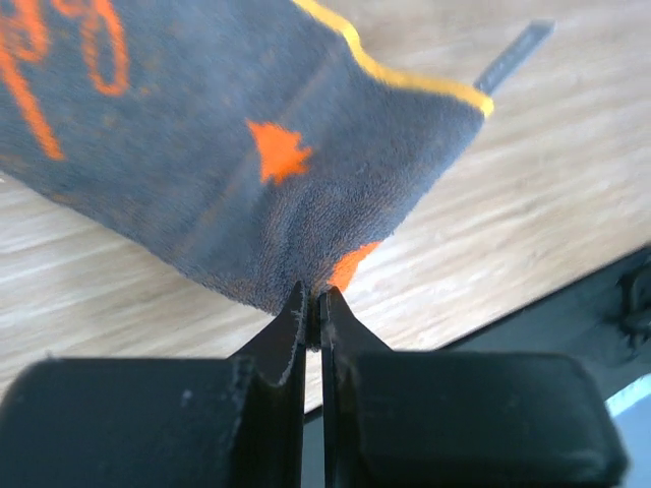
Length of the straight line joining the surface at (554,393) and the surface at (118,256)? about 7.0 inches
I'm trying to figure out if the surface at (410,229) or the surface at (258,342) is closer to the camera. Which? the surface at (258,342)
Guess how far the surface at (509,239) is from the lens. about 9.9 inches
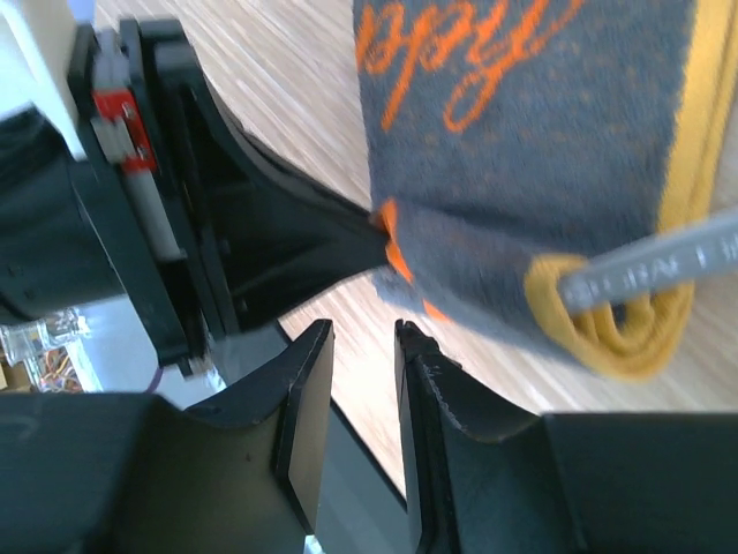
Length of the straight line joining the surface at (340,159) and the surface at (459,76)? about 3.8 inches
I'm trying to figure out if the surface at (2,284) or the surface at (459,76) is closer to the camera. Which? the surface at (2,284)
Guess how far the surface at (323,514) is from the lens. about 12.8 inches
